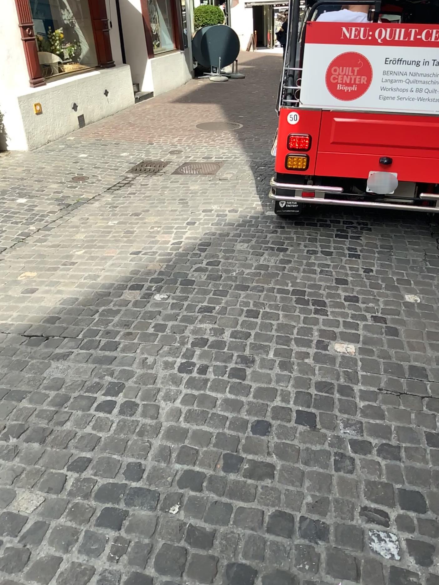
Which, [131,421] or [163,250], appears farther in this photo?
[163,250]

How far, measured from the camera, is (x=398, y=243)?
3.60 metres

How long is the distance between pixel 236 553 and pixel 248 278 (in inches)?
71.4

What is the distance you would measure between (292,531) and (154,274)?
195 centimetres

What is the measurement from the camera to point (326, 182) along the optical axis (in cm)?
347

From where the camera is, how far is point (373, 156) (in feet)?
10.9

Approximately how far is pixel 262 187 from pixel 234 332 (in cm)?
228

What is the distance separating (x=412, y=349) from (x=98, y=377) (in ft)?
4.99

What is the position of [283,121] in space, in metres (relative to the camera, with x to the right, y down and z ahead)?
(0.44, -1.17, 3.38)

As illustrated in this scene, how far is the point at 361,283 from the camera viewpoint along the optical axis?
10.1 feet

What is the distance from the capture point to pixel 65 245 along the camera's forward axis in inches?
148

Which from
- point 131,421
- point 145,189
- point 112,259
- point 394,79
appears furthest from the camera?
point 145,189

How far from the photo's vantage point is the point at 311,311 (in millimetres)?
2775

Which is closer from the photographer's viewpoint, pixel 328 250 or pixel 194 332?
pixel 194 332

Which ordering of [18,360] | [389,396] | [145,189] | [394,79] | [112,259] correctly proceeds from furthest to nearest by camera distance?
1. [145,189]
2. [112,259]
3. [394,79]
4. [18,360]
5. [389,396]

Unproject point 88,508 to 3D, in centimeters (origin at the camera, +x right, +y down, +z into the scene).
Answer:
(-44, 72, 168)

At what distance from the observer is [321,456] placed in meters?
1.87

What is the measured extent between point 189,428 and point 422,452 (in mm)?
887

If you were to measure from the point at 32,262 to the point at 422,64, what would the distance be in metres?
2.87

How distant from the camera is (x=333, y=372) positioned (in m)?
2.31

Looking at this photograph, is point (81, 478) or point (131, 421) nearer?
point (81, 478)

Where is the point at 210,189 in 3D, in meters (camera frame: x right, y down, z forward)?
(-0.08, -0.96, 4.64)

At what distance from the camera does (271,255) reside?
11.2 ft
